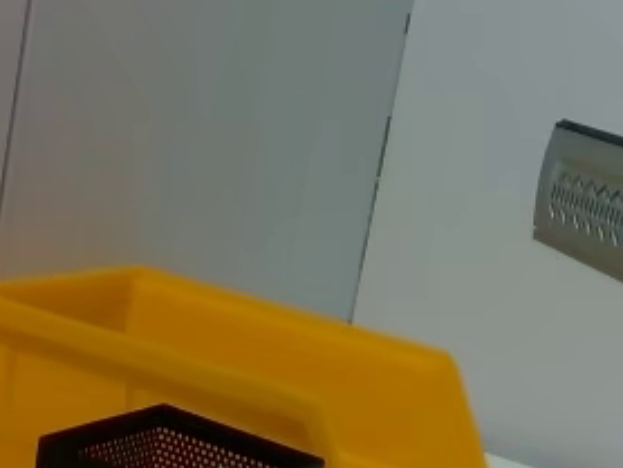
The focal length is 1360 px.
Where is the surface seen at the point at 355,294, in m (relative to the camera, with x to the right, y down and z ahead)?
(0.032, 0.044, 0.989)

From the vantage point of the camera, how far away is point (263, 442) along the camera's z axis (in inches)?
19.29

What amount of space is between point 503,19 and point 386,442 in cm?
39.2

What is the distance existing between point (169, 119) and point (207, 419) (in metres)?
0.249

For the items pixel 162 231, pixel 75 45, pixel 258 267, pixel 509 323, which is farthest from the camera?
pixel 509 323

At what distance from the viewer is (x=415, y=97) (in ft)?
3.156

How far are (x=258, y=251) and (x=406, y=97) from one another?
0.193 meters

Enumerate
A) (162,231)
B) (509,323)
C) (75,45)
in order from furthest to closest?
1. (509,323)
2. (162,231)
3. (75,45)

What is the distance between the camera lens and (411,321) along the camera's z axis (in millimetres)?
975

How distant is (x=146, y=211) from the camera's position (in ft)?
2.347

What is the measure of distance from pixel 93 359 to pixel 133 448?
0.253 feet

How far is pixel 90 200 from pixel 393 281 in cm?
35.6

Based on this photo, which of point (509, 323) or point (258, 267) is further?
point (509, 323)

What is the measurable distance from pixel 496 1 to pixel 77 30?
393 millimetres

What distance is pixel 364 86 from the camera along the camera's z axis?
0.920 metres

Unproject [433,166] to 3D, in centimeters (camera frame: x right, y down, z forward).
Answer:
(8.6, -4.8, 96.0)

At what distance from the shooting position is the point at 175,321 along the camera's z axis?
2.267ft

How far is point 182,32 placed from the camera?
2.315 feet

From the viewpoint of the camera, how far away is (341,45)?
874 millimetres

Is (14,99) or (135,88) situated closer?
(14,99)

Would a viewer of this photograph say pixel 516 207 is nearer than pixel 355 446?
No

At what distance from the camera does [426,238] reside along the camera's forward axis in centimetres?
96.6

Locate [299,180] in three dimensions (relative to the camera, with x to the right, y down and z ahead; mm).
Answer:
(-8, -34, 867)
